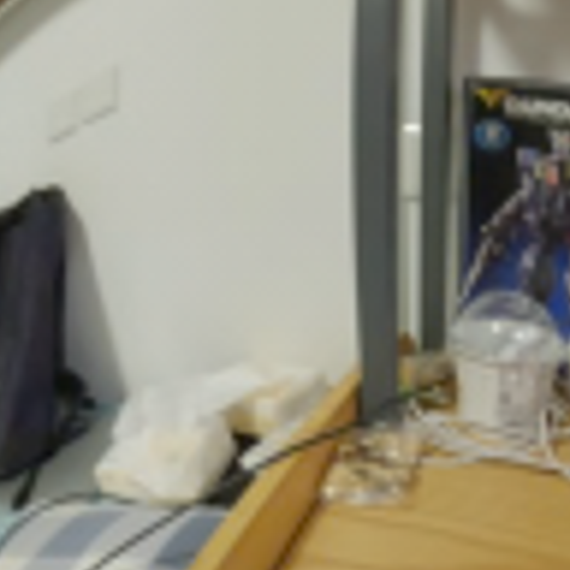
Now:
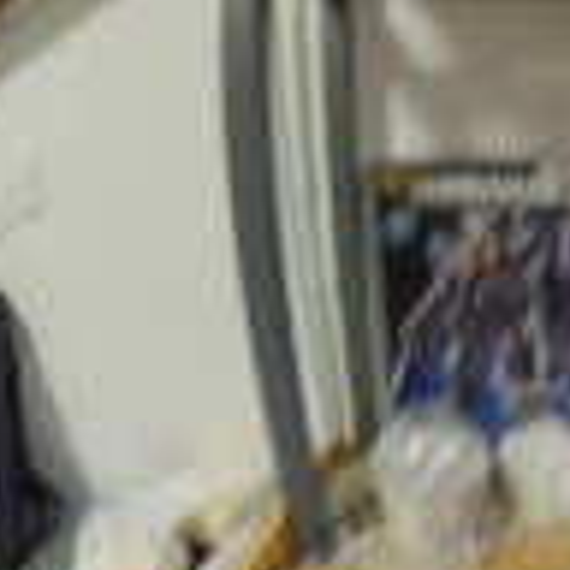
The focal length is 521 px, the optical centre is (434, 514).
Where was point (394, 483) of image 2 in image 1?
[474, 357]
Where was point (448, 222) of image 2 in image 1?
[537, 136]
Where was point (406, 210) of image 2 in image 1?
[499, 121]
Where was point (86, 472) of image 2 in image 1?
[126, 370]
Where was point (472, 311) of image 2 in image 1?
[554, 216]
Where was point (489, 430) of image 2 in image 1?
[562, 327]
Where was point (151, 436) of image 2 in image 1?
[200, 334]
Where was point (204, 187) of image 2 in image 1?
[290, 93]
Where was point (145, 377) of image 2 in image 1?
[203, 273]
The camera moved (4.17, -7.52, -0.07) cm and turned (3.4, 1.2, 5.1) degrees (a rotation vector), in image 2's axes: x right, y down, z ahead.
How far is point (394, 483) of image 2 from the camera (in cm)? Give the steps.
In image 1: (474, 357)
Lens distortion: too large to triangulate
Depth by eye ≈ 38.7 cm
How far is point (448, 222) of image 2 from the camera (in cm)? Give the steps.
In image 1: (537, 136)
Lens distortion: too large to triangulate
Depth by eye ≈ 37.7 cm
